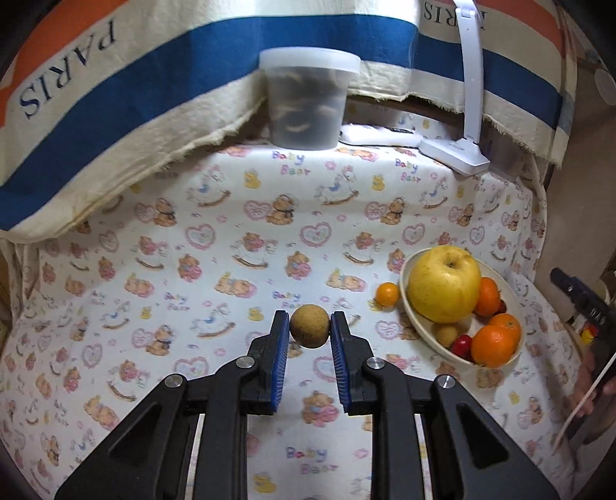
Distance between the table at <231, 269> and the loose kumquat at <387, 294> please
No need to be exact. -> 18 cm
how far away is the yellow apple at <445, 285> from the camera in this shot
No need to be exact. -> 19 cm
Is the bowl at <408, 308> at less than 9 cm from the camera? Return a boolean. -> false
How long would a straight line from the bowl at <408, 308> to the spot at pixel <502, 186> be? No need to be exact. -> 27 cm
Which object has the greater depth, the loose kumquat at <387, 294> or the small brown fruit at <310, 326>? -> the loose kumquat
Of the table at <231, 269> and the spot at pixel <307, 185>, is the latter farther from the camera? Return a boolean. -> false
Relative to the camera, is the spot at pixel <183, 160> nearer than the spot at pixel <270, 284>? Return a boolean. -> true
